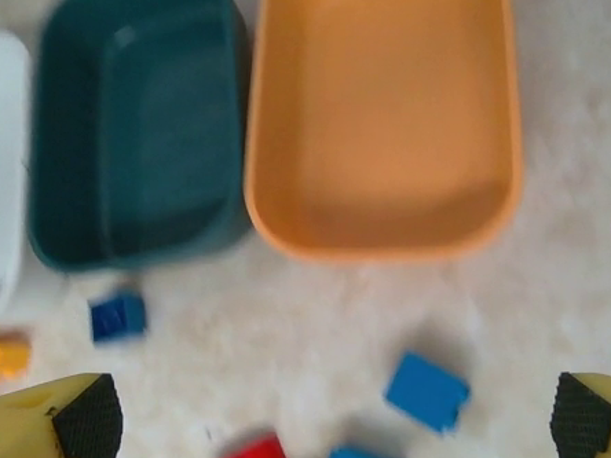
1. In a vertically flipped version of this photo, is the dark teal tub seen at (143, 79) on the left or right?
left
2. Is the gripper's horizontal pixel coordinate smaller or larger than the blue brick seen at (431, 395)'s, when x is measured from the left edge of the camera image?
smaller
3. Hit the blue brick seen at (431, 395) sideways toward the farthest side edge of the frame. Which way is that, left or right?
left
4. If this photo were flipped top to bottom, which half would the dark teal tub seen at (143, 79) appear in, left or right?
left
